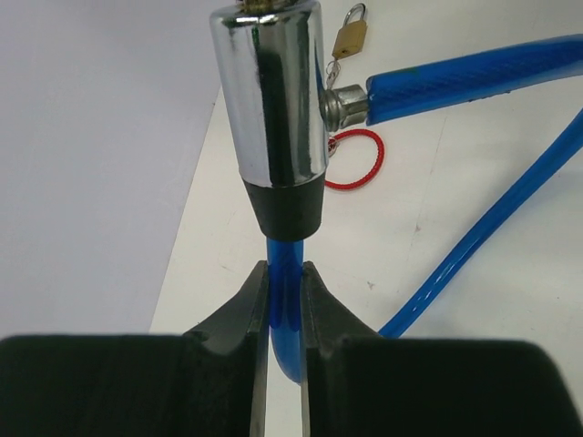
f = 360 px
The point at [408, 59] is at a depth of 32 centimeters.
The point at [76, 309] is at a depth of 55 centimeters.
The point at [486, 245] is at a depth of 24 centimeters.
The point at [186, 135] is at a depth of 61 centimeters.
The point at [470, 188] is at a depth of 25 centimeters.
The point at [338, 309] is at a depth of 9 centimeters.
